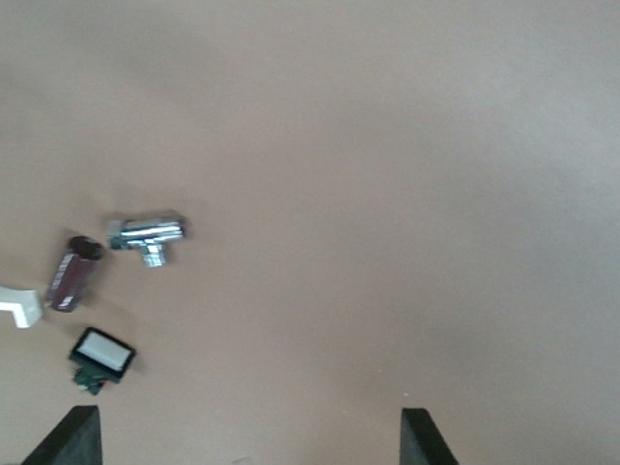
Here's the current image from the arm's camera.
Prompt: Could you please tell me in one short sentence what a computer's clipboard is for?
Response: It temporarily holds copied or cut data so that it can be pasted elsewhere.

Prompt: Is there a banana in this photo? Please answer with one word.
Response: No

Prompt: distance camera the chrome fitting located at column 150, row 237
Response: The chrome fitting located at column 150, row 237 sits about 15.2 inches away.

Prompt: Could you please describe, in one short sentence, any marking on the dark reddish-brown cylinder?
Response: It has pale lettering running along its side.

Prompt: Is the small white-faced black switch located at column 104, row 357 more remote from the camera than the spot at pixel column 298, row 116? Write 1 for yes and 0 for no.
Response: 1

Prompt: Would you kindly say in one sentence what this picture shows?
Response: A few small objects, including a shiny metal T-shaped fitting, a dark reddish-brown cylinder, a white piece and a dark part with a pale face, lie toward the left of a plain beige surface, with two dark gripper fingers at the bottom edge.

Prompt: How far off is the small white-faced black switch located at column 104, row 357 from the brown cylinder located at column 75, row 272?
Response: About 3.3 inches apart.

